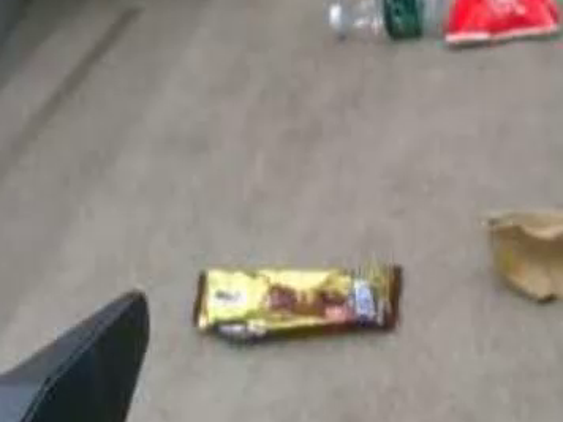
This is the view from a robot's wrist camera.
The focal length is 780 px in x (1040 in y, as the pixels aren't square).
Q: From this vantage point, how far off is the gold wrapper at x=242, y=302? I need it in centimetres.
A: The range from the camera to the gold wrapper at x=242, y=302 is 77.4 cm.
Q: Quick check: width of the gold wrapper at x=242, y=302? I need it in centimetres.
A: The real width of the gold wrapper at x=242, y=302 is roughly 6.1 cm.
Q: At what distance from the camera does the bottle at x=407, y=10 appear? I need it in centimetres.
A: From the lens, the bottle at x=407, y=10 is about 117.2 cm away.
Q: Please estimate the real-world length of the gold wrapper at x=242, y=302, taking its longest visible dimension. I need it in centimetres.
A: In the real world, the longest dimension of the gold wrapper at x=242, y=302 is about 20.2 cm.
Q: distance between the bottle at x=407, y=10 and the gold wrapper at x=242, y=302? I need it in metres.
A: The gold wrapper at x=242, y=302 lies at a distance from the bottle at x=407, y=10 of about 0.522 m.
